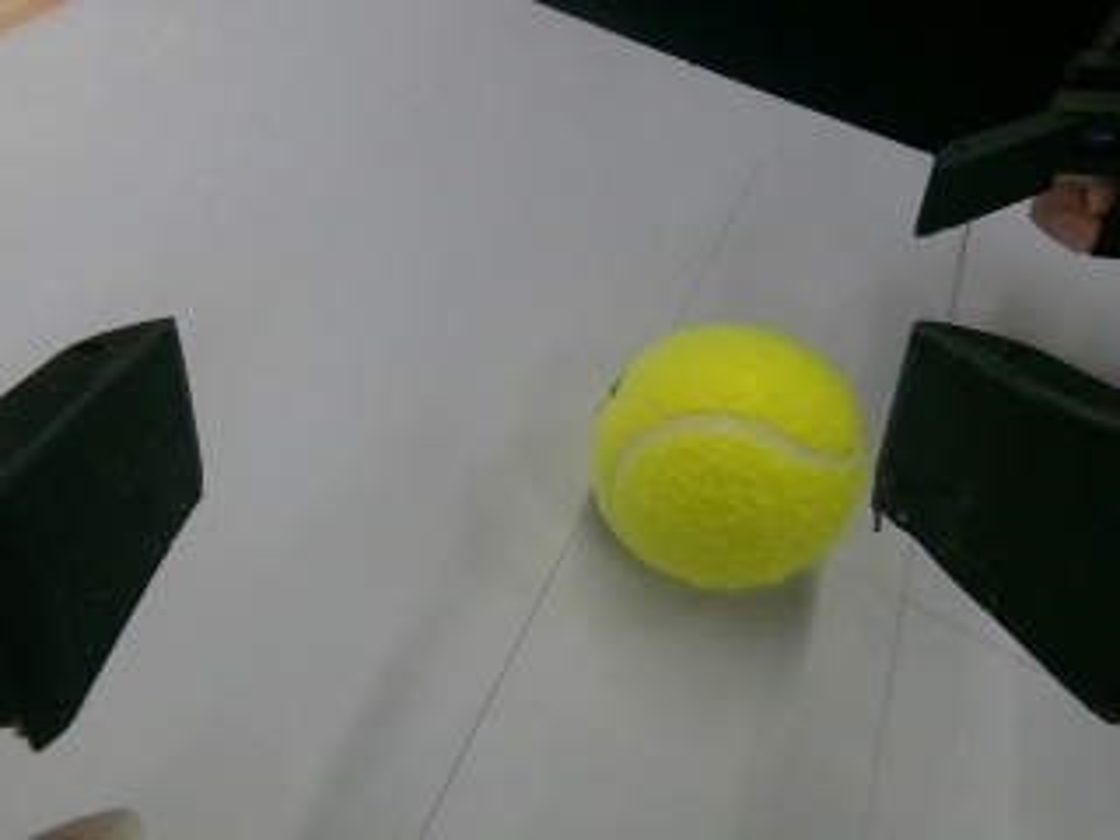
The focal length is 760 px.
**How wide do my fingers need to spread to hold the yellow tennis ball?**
roughly 6.2 cm

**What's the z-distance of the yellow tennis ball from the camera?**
roughly 16.5 cm

